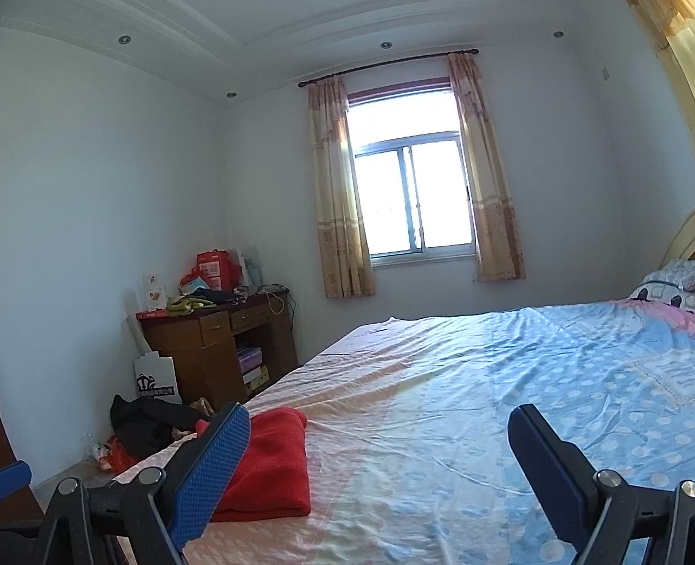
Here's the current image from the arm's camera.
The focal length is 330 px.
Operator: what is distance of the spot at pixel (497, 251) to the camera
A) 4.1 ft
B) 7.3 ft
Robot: B
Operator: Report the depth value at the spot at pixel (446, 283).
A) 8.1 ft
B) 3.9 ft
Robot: A
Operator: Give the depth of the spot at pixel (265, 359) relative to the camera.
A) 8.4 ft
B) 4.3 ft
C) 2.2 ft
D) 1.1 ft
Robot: A
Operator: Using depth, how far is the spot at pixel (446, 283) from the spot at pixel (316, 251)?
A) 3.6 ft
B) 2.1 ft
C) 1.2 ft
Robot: A
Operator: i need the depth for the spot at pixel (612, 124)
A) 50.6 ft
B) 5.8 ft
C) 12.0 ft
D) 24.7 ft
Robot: B
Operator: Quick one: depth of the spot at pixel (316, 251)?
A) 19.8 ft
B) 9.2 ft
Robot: B
